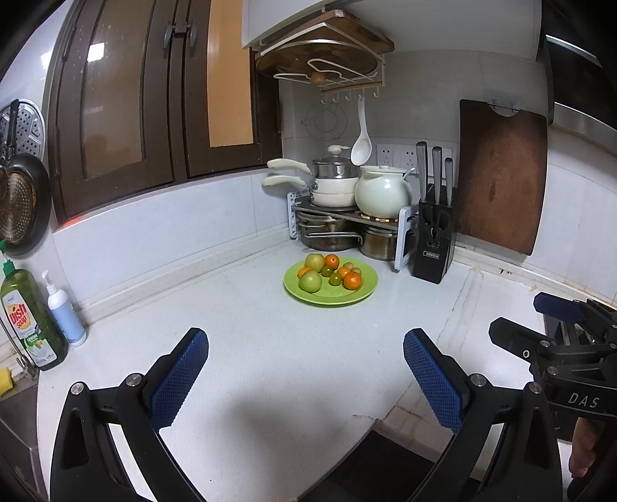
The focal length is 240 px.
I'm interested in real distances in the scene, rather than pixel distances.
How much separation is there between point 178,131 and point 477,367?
2.879ft

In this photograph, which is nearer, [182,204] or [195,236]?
[182,204]

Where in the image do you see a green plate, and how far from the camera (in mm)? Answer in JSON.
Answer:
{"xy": [328, 299], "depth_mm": 495}

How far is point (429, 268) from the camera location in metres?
0.540

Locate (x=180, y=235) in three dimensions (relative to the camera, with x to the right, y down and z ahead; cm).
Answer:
(-33.7, -7.1, 57.3)

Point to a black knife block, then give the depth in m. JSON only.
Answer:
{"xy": [433, 243], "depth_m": 0.516}

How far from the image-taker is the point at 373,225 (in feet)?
2.135

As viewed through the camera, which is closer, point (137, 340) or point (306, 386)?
point (306, 386)

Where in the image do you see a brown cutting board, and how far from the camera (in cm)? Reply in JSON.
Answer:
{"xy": [501, 177], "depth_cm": 43.9}

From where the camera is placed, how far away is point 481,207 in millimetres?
514

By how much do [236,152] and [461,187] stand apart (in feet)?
2.268

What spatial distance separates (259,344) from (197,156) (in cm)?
55.0

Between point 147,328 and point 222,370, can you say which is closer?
point 222,370

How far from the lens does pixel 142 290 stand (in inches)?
20.10

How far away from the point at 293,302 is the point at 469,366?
379 mm

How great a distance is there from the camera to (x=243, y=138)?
697 millimetres

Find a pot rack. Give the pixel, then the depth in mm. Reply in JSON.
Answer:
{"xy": [350, 214], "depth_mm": 655}

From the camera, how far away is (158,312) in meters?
0.474

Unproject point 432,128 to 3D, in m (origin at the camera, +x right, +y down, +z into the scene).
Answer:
(0.375, -0.395, 0.546)

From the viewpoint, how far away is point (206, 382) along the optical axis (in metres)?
0.314

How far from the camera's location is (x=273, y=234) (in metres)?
0.790
